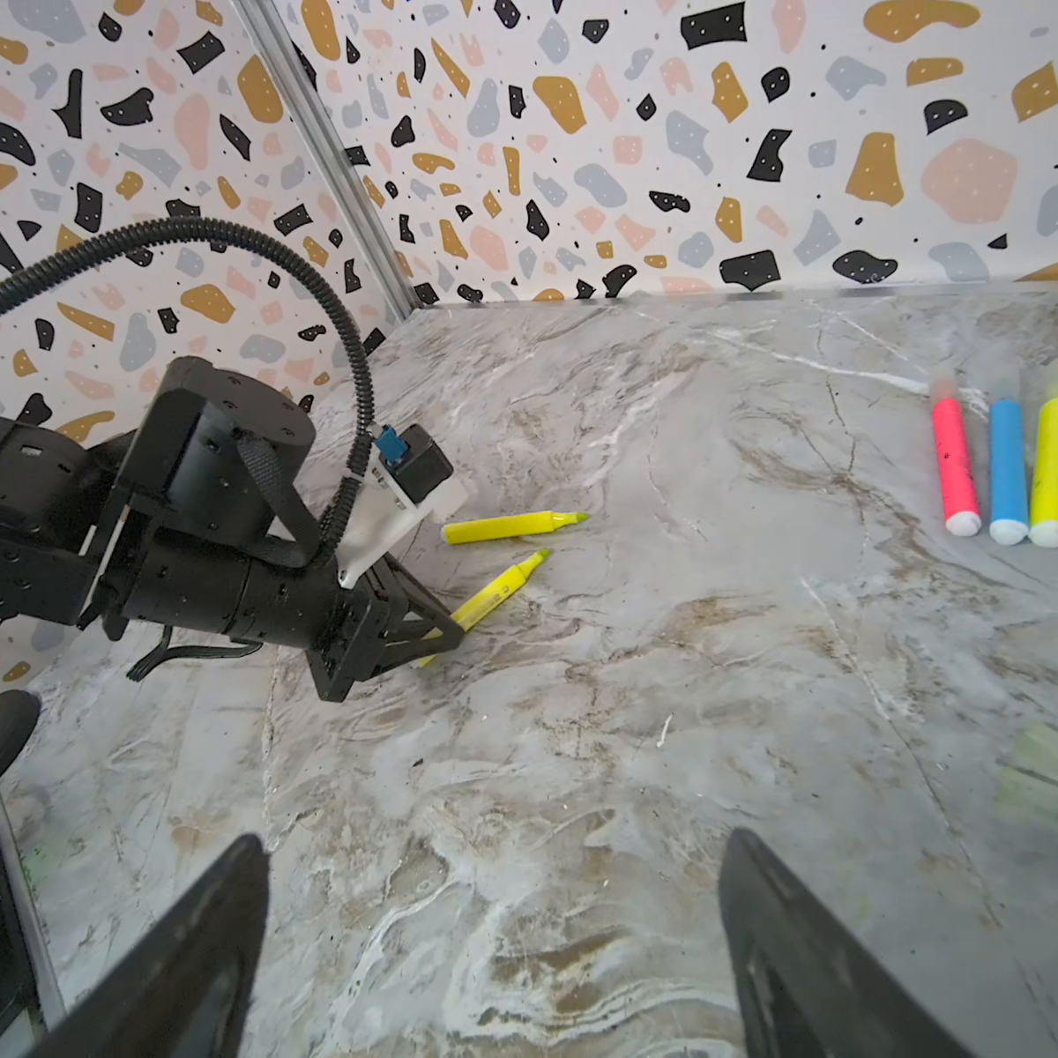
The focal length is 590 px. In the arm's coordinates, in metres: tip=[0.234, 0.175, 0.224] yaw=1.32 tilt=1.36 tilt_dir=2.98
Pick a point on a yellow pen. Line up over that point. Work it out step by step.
Yellow pen: at (522, 523)
Where the gripper would land: below the image
Offset right in the image ≈ -0.051 m
Offset up in the image ≈ 0.310 m
Image right, in the arm's axes = (cos(yaw), sin(yaw)) = (cos(1.32), sin(1.32)) = (0.248, 0.969)
Image up, in the arm's axes = (-sin(yaw), cos(yaw)) = (-0.969, 0.248)
Move = offset right × image right + offset up × image up = -0.051 × (0.248, 0.969) + 0.310 × (-0.969, 0.248) = (-0.313, 0.027) m
Goal = tip + move = (0.234, 0.175) + (-0.313, 0.027) = (-0.079, 0.202) m
Distance to move = √((-0.313)² + 0.027²) = 0.314 m
Lined up before the move (within 0.02 m)? 0.314 ≥ 0.02, so no
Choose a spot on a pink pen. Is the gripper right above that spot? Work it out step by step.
Pink pen: at (963, 519)
Where the gripper would land: below the image
Offset right in the image ≈ 0.195 m
Offset up in the image ≈ 0.202 m
Image right, in the arm's axes = (cos(yaw), sin(yaw)) = (cos(1.32), sin(1.32)) = (0.248, 0.969)
Image up, in the arm's axes = (-sin(yaw), cos(yaw)) = (-0.969, 0.248)
Move = offset right × image right + offset up × image up = 0.195 × (0.248, 0.969) + 0.202 × (-0.969, 0.248) = (-0.147, 0.239) m
Goal = tip + move = (0.234, 0.175) + (-0.147, 0.239) = (0.087, 0.414) m
Distance to move = √((-0.147)² + 0.239²) = 0.281 m
Lined up (within 0.02 m)? 0.281 ≥ 0.02, so no
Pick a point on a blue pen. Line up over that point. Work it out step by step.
Blue pen: at (1010, 501)
Where the gripper would land: below the image
Offset right in the image ≈ 0.218 m
Offset up in the image ≈ 0.202 m
Image right, in the arm's axes = (cos(yaw), sin(yaw)) = (cos(1.32), sin(1.32)) = (0.248, 0.969)
Image up, in the arm's axes = (-sin(yaw), cos(yaw)) = (-0.969, 0.248)
Move = offset right × image right + offset up × image up = 0.218 × (0.248, 0.969) + 0.202 × (-0.969, 0.248) = (-0.142, 0.261) m
Goal = tip + move = (0.234, 0.175) + (-0.142, 0.261) = (0.092, 0.436) m
Distance to move = √((-0.142)² + 0.261²) = 0.297 m
Lined up before the move (within 0.02 m)? 0.297 ≥ 0.02, so no
